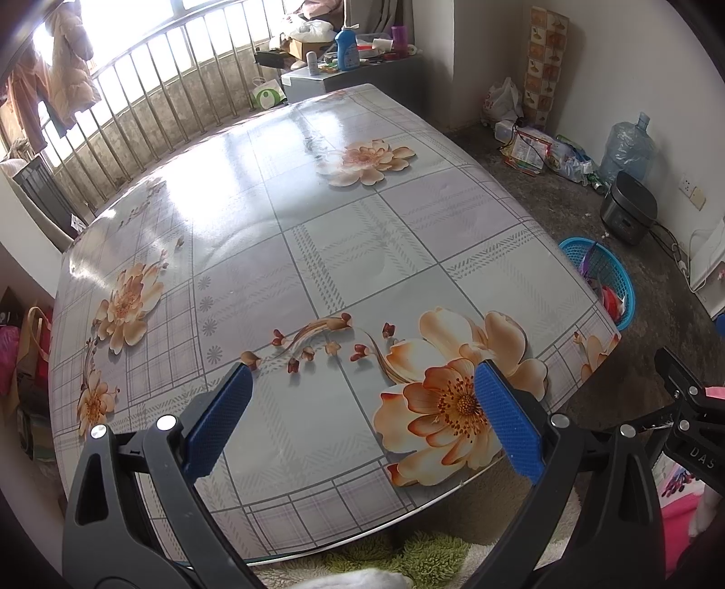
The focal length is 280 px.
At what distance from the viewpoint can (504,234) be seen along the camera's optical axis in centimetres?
21.8

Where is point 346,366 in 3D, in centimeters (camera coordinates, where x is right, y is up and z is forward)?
(-1.2, -4.9, 17.2)

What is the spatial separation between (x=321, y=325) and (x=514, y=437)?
14.4 cm

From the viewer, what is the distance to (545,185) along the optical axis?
0.955 meters

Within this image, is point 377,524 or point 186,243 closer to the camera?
point 377,524

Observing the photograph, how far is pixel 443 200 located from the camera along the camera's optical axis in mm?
247

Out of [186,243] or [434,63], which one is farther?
[434,63]

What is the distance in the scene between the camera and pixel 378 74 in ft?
2.926

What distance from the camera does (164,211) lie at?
30.0 centimetres

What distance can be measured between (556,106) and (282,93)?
1935 mm

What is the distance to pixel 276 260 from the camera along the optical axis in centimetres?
22.6

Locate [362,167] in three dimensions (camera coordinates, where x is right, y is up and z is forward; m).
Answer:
(-0.003, 0.133, 0.287)

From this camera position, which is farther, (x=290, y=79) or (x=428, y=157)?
(x=290, y=79)

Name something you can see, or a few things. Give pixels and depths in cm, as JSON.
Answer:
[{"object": "floral-cloth table", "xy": [317, 254], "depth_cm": 22.5}]

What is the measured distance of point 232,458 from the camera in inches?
5.55

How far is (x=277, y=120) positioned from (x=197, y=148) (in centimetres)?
15.9

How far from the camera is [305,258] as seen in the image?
22.4cm

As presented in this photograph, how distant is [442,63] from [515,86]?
424 millimetres
